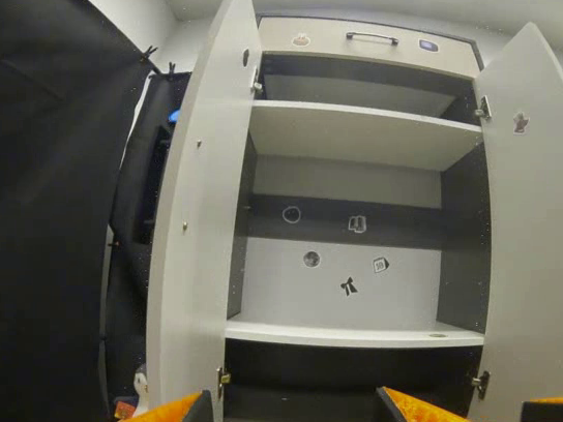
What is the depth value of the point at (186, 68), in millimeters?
approx. 1382 mm
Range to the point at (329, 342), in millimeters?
approx. 469 mm
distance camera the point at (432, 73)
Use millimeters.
approx. 614 mm
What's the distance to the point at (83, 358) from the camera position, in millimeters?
approx. 832 mm
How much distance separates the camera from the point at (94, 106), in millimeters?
approx. 963 mm
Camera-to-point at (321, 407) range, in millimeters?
approx. 538 mm
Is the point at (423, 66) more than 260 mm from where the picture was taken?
yes
